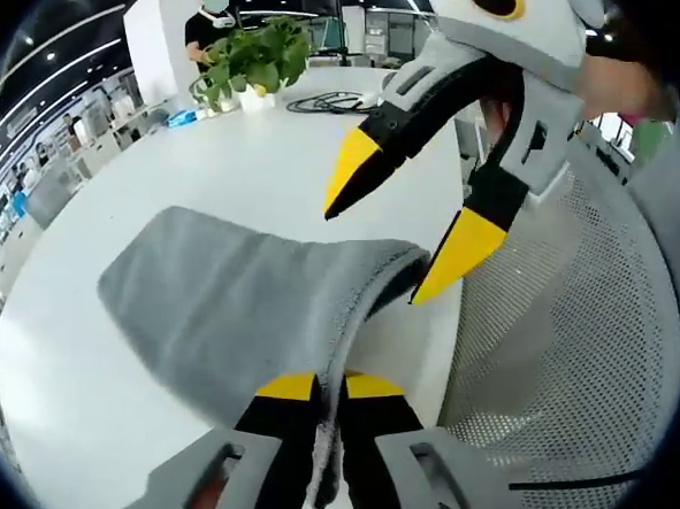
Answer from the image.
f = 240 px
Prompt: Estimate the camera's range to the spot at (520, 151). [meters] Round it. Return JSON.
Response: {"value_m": 0.08}

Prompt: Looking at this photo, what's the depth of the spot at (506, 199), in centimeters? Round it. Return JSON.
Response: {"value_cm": 8}

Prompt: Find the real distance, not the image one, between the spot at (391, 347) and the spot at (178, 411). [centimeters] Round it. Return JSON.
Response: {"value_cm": 19}

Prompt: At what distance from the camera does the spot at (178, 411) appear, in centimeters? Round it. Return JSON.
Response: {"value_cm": 14}

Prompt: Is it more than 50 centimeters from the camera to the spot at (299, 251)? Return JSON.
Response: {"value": false}

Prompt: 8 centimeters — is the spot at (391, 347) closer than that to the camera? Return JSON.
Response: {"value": false}

